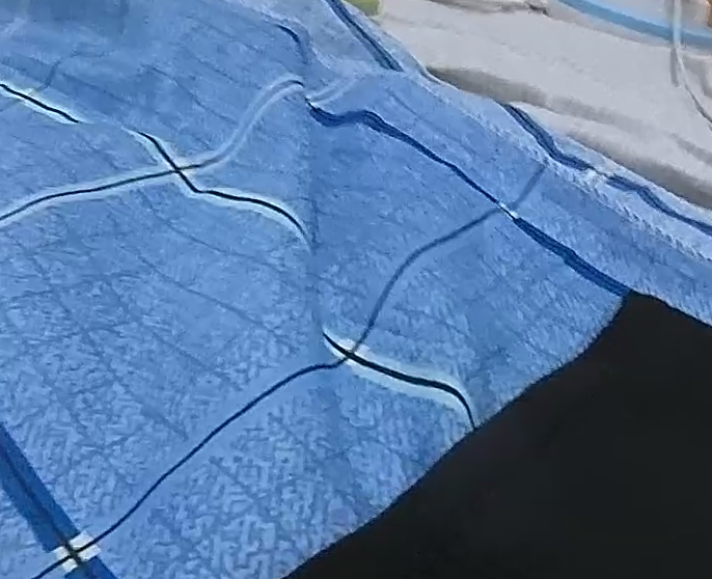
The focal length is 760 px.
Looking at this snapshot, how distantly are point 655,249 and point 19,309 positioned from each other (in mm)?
211

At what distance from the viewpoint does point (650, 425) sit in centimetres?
18.9

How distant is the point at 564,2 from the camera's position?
0.609 m

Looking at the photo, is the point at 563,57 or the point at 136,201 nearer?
the point at 136,201

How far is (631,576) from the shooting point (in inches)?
5.80

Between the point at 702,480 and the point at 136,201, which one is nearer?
the point at 702,480

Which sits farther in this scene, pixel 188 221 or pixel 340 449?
pixel 188 221

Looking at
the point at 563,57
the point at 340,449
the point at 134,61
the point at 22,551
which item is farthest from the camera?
the point at 563,57

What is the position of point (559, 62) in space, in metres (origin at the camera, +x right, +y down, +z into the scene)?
(0.137, -0.152, 0.488)

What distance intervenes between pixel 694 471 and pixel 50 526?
0.152 meters

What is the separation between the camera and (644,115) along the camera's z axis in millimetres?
393

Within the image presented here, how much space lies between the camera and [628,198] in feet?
0.943

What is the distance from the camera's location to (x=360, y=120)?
302 mm

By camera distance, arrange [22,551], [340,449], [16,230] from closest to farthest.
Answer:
[22,551] → [340,449] → [16,230]

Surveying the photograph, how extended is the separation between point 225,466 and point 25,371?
0.058 metres

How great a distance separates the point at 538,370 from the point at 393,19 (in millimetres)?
384

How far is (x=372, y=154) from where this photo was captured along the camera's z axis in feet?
0.928

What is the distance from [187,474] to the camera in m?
0.159

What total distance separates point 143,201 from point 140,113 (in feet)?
0.215

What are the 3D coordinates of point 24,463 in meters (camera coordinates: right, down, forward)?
(-0.073, 0.037, 0.156)

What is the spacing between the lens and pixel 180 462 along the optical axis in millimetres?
161

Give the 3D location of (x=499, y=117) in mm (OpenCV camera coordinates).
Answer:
(62, -73, 319)

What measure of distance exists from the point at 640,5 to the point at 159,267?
0.505 m
